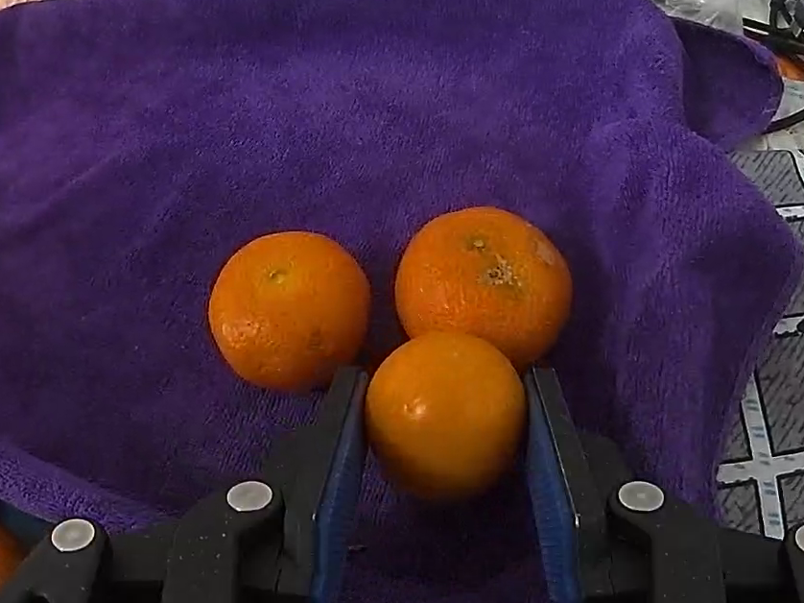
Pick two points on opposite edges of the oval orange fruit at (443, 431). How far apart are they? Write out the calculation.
Physical size ≈ 3.1 cm
Endpoints: (438, 499), (451, 334)
Size in pixels = √((451 - 438)² + (499 - 334)²) = 166 px
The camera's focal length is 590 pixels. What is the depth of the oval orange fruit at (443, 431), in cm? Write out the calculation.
Distance from the camera = focal length × physical size / size in pixels = 590 × 3.1 / 166 = 11.0 cm
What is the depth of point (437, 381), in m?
0.10
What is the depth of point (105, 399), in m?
0.14
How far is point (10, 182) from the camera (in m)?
0.20
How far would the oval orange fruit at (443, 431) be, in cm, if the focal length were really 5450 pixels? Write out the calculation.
Distance from the camera = focal length × physical size / size in pixels = 5450 × 3.1 / 166 = 101.8 cm
